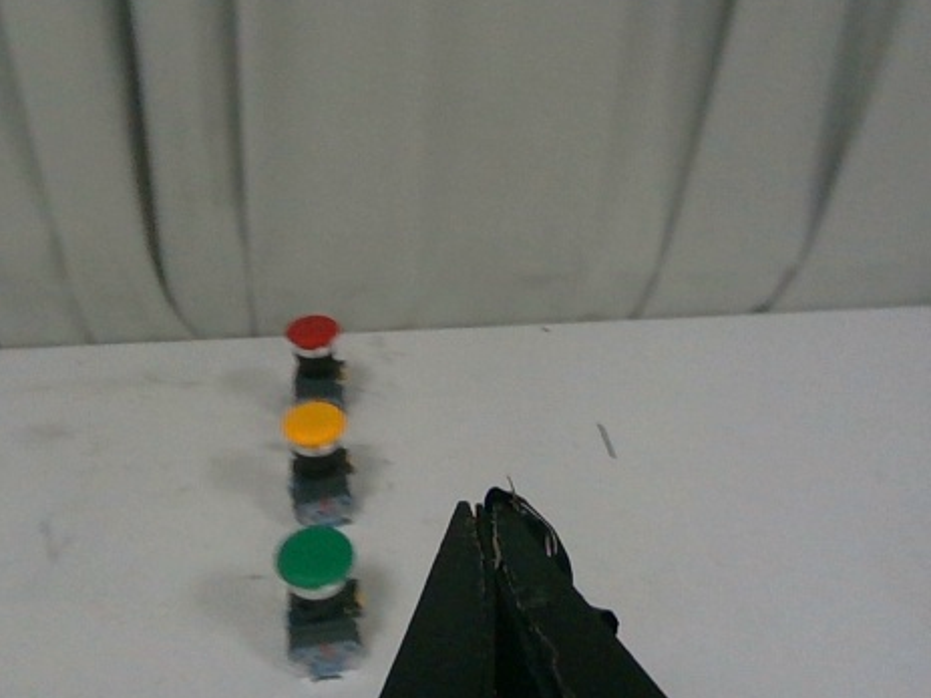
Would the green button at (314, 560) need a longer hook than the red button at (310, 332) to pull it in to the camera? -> no
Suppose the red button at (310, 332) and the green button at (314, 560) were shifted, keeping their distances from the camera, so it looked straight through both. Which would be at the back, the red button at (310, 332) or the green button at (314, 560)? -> the red button
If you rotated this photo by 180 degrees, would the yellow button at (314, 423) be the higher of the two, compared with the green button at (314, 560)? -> no
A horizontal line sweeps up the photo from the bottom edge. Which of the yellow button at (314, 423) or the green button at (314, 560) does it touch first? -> the green button
